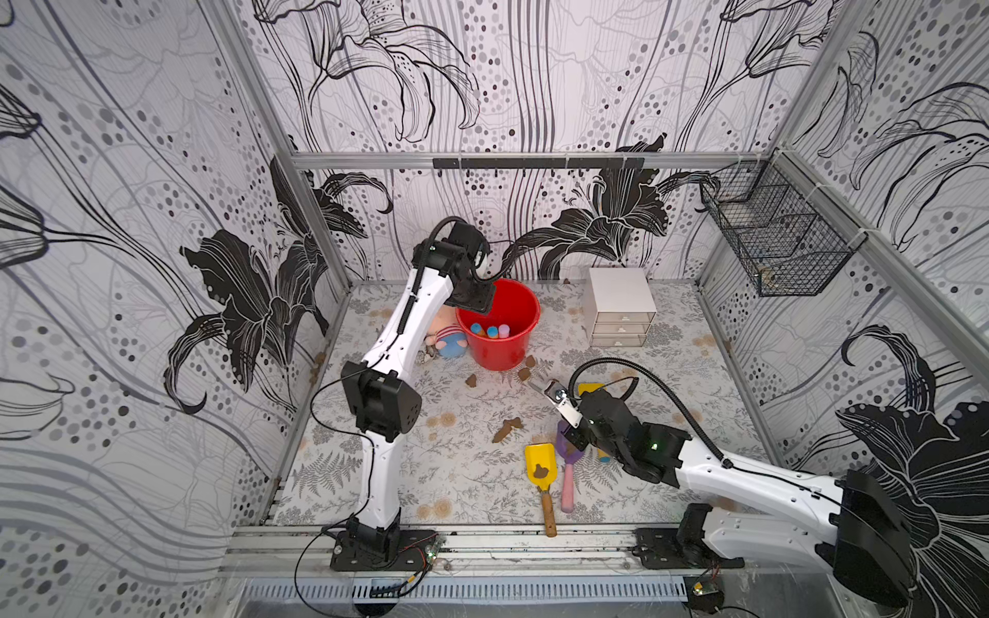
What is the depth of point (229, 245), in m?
0.752
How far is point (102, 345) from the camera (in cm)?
51.8
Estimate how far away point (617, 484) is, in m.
0.835
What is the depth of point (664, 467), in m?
0.548
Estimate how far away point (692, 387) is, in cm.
98.8
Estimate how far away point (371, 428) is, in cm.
59.6
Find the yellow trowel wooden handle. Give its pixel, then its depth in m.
(541, 459), 0.863 m
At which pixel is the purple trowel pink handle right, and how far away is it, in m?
(568, 452), 0.874 m
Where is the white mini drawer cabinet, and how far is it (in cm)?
(620, 308), 97.2 cm
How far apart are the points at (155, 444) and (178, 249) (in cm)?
31.9
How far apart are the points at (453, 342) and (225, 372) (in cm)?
48.6
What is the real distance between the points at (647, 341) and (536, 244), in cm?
43.5
